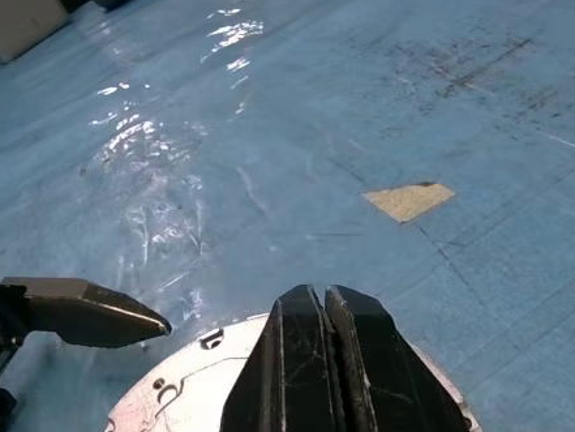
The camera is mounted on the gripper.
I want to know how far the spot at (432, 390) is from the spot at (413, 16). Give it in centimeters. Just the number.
28.3
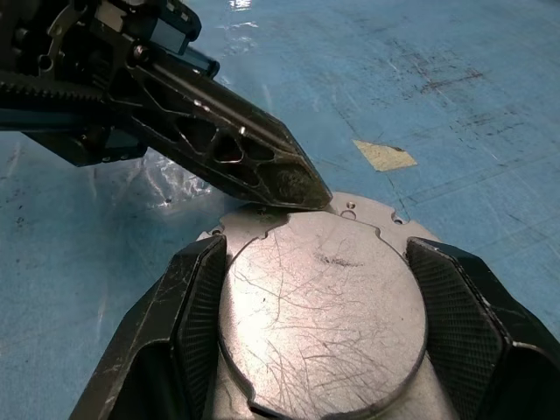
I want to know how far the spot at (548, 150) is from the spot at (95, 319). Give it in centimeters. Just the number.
23.8
